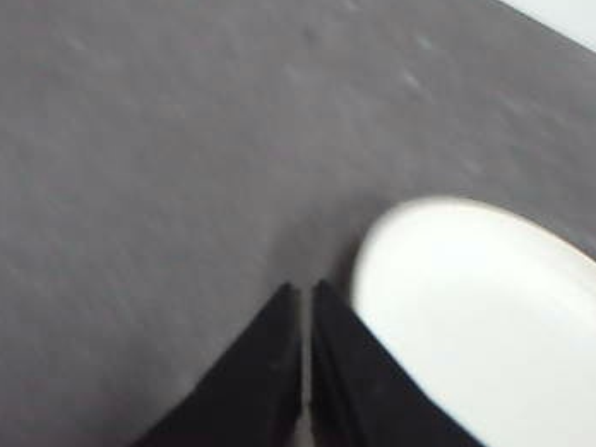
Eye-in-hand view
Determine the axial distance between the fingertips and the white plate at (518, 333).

19.7 centimeters

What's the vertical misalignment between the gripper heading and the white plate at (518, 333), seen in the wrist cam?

down: 14.7 centimeters

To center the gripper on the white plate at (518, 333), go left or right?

right

